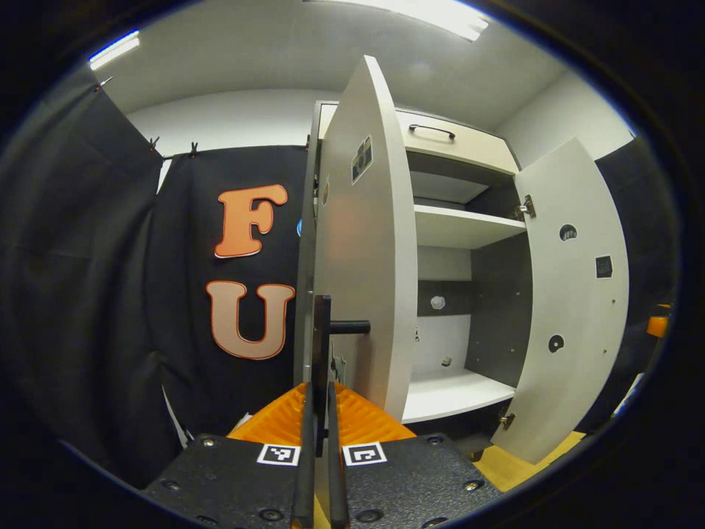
Give me the difference in range between pixel (186, 353) and pixel (294, 427), the first being farther. I need it in centimeters. Tell me briefly.
=> The gap is 27.8 centimeters.
Next, the distance between pixel (221, 164) and pixel (186, 274). I need it in centimeters. Tell me briefly.
=> Roughly 24.4 centimeters in a straight line.
Please report the distance between the lens and pixel (250, 264). I need it in centimeters. Tell me briefly.
=> The camera is 36.8 centimeters from pixel (250, 264).
Give me the depth of pixel (275, 240). I need it in centimeters. Tell me briefly.
=> 37.5 centimeters, roughly.
How far is pixel (217, 239) from where the picture was taken in centimeters? Tell me briefly.
=> Its depth is about 36.3 centimeters.
Find the depth of pixel (221, 164). I need it in centimeters. Tell me briefly.
=> The depth is 34.9 centimeters.
How far does pixel (186, 274) lie from the point of view of this shot in centimeters? Tell me briefly.
=> It's roughly 35.8 centimeters from the lens.
